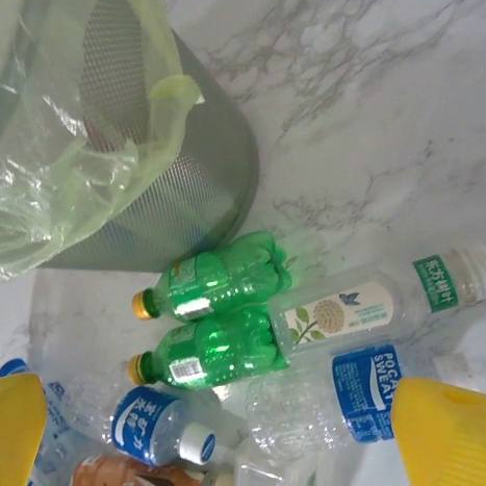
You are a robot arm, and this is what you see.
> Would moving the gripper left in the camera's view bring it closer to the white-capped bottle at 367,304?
No
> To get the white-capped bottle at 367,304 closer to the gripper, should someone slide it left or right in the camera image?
Left
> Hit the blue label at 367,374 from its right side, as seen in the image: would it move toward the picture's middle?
Yes
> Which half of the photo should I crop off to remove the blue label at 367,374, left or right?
Right
